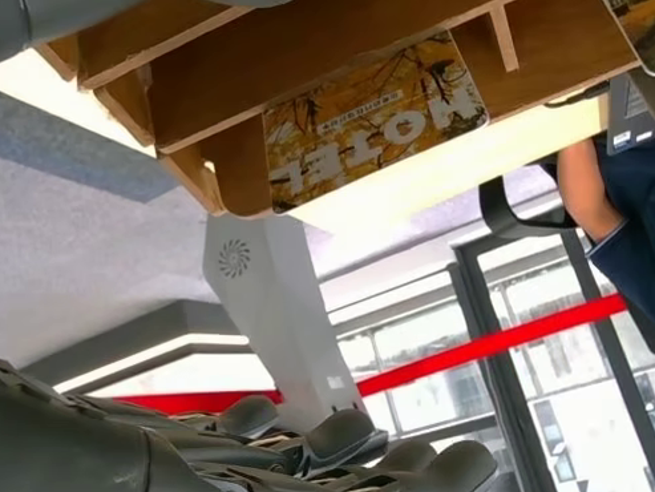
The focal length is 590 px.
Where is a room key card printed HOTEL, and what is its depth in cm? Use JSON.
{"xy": [396, 105], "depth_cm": 14.5}
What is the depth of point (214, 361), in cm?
352.3
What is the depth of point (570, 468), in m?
3.376
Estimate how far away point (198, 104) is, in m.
0.170
